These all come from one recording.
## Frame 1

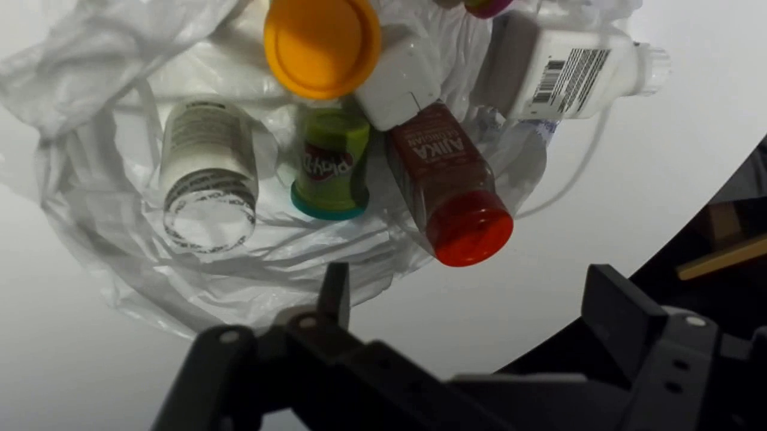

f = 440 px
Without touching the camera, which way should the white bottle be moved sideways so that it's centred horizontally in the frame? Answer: Left.
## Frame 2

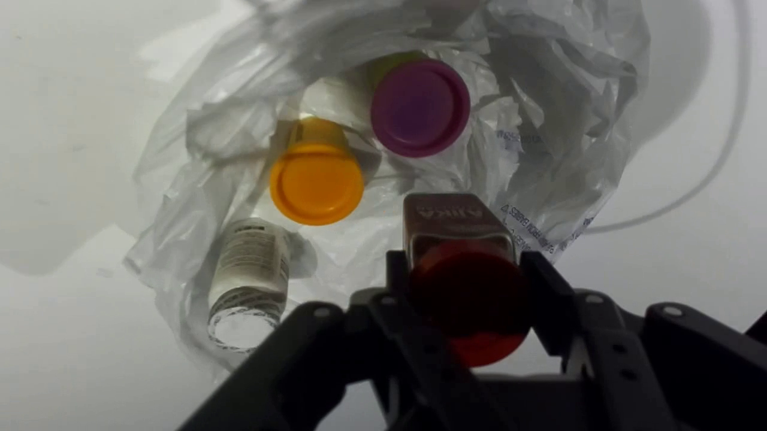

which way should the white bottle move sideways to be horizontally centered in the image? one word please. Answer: Right.
